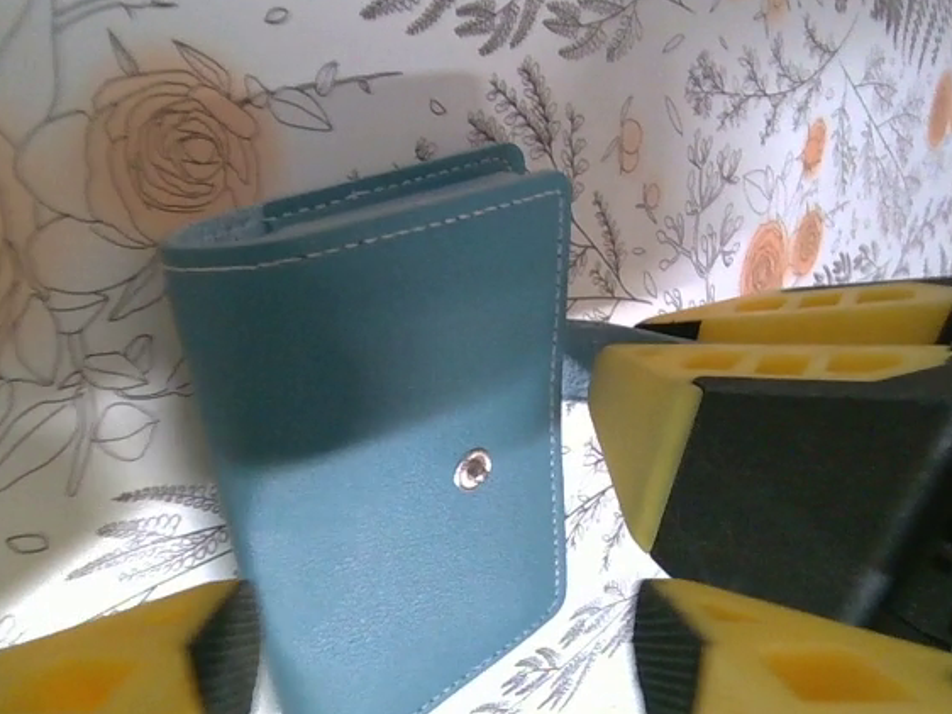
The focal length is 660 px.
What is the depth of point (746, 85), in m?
0.21
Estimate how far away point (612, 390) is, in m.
0.13
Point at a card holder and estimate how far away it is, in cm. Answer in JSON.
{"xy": [370, 324], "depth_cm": 10.1}
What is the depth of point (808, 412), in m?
0.10
